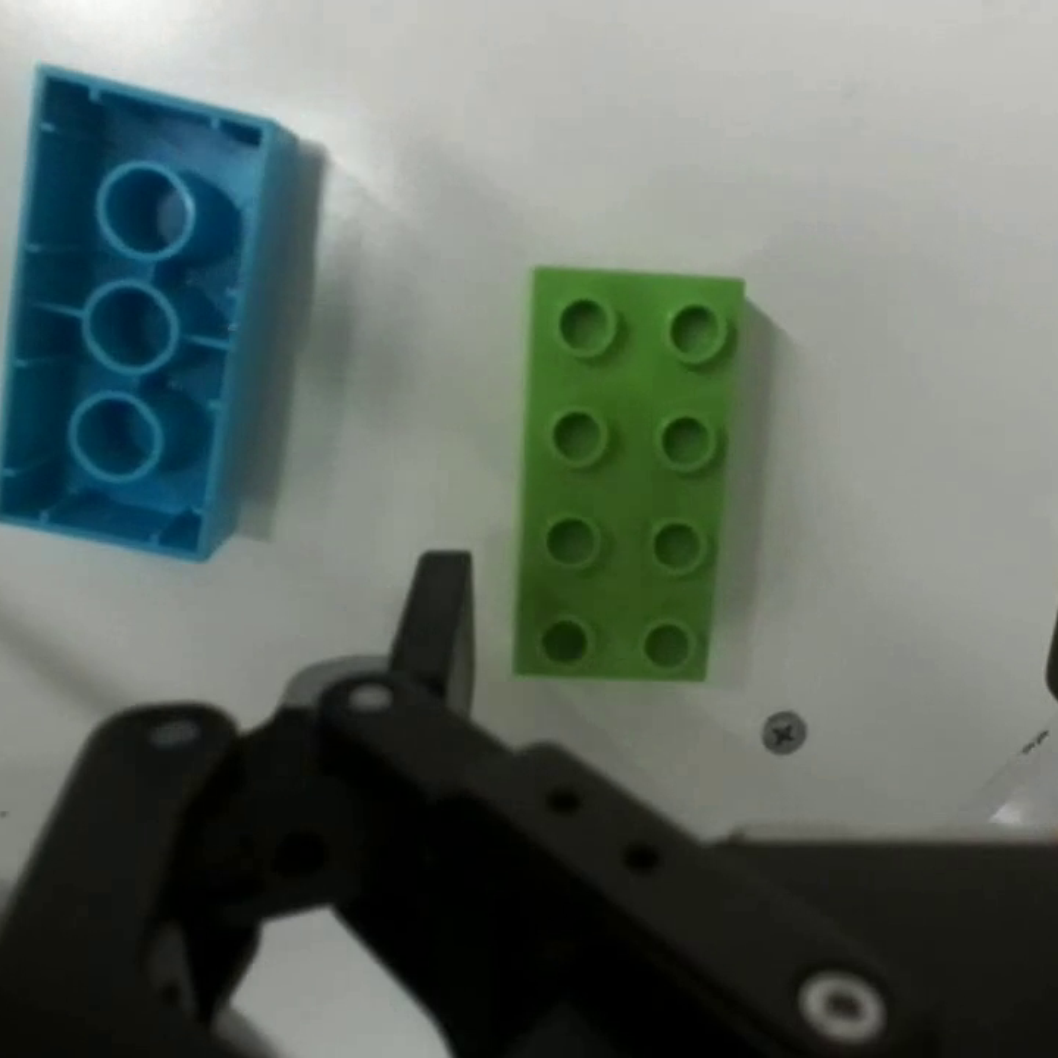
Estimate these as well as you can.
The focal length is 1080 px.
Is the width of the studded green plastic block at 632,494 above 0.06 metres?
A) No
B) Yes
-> A)
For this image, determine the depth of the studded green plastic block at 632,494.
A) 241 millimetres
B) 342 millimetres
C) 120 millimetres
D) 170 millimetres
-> D)
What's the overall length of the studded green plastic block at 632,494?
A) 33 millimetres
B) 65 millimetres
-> B)
